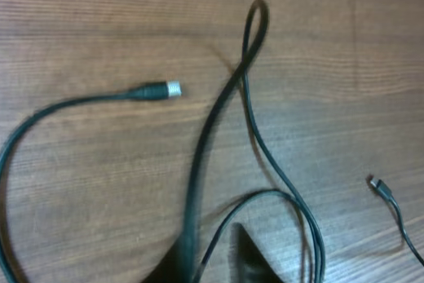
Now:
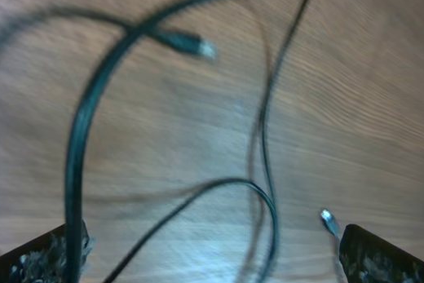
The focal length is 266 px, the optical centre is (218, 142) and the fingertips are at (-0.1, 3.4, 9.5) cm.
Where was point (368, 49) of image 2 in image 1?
[342, 14]
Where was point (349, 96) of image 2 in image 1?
[341, 67]
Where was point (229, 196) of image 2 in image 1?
[256, 207]
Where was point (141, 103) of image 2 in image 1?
[139, 156]
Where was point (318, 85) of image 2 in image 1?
[301, 71]
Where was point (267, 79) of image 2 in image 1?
[243, 88]
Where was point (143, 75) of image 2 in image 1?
[129, 133]
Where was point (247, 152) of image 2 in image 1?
[256, 160]
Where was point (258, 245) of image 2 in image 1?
[307, 243]
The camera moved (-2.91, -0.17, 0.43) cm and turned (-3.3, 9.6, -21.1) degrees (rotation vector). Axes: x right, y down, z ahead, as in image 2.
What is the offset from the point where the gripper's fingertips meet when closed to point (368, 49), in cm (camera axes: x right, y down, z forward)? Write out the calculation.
Match in image 1: (342, 14)
Lens distortion: small
Corrected for the turn = (342, 14) rotated by (3.3, -9.6, 21.1) degrees = (332, 49)
Parallax in x = 332 − 368 = -36 px
Pixels from centre = 332 − 218 = 114 px
Depth = (focal length × move right − pixels from centre × move ahead) ÷ parallax = (266 × (-2.91) − 114 × 0.43) ÷ (-36) = (-774.06 − 49.02) ÷ (-36) = -823.08 ÷ (-36) = 22.9 cm
Right of the camera ≈ 13.2 cm
Down from the camera ≈ -8.2 cm
Offset = (right, down, depth) − fingertips = (13.2, -8.2, 22.9) − (-0.1, 3.4, 9.5) = (13.3, -11.6, 13.4) cm
If I closed now, would that point be between the fingertips? no
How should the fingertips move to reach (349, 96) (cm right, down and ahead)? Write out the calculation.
Match in image 1: (341, 67)
Lens distortion: small
Corrected for the turn = (341, 67) rotated by (3.3, -9.6, 21.1) degrees = (312, 95)
Parallax in x = 312 − 349 = -37 px
Pixels from centre = 312 − 218 = 94 px
Depth = (focal length × move right − pixels from centre × move ahead) ÷ parallax = (266 × (-2.91) − 94 × 0.43) ÷ (-37) = (-774.06 − 40.42) ÷ (-37) = -814.48 ÷ (-37) = 22.0 cm
Right of the camera ≈ 11.0 cm
Down from the camera ≈ -3.8 cm
Offset = (right, down, depth) − fingertips = (11.0, -3.8, 22.0) − (-0.1, 3.4, 9.5) = (11.1, -7.2, 12.5) cm
If I closed now, would that point be between the fingertips? no
